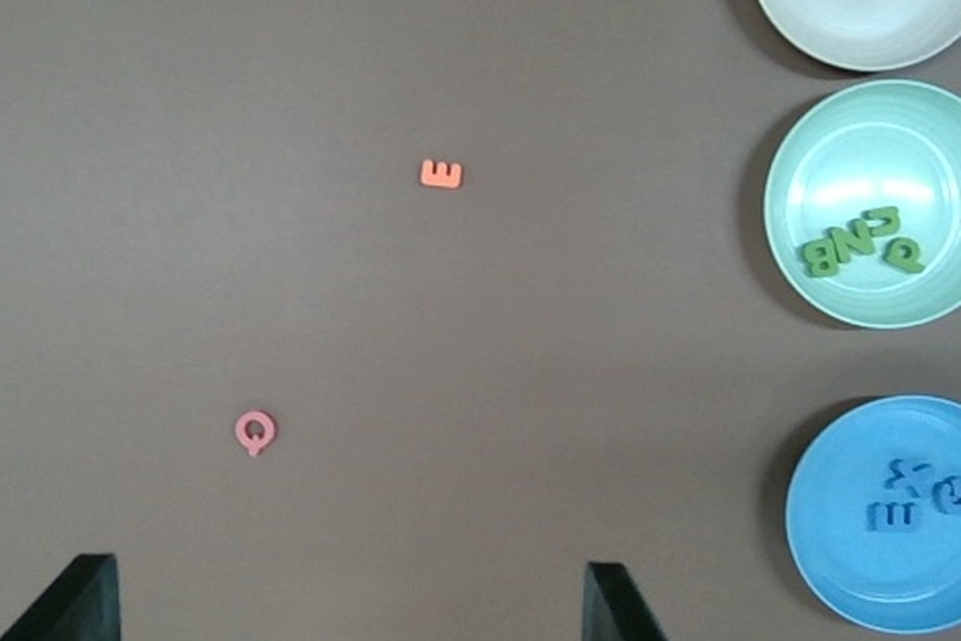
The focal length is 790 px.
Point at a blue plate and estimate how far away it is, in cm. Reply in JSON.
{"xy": [855, 566], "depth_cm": 66.2}
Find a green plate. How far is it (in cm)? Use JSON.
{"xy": [884, 150], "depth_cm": 64.4}
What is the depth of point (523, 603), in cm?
68.0
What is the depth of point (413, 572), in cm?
68.2
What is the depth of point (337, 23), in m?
0.664
